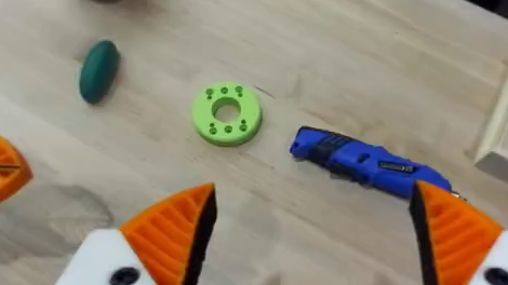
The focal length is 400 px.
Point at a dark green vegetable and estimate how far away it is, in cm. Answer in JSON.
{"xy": [97, 69], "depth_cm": 51.1}
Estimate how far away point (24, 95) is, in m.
0.521
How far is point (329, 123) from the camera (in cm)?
54.2
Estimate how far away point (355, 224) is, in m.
0.494
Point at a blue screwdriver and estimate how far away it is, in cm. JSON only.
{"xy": [372, 165], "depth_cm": 47.9}
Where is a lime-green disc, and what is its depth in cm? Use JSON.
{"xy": [227, 113], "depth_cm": 53.0}
